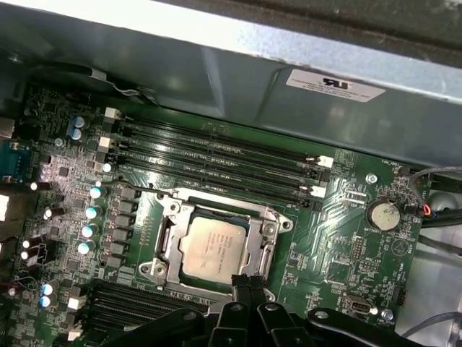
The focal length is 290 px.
Tell me the distance between the camera and the cpu cover. I need it in m. Round it. Format: JSON
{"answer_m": 0.20}
Estimate the real-world distance between the cpu cover at (168,241) and the coin battery at (380,215). I need it in m. Round it. Format: JSON
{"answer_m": 0.15}
Estimate the coin battery's real width, not how big it looks in the image. I need it in m. Round it. Format: JSON
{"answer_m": 0.02}
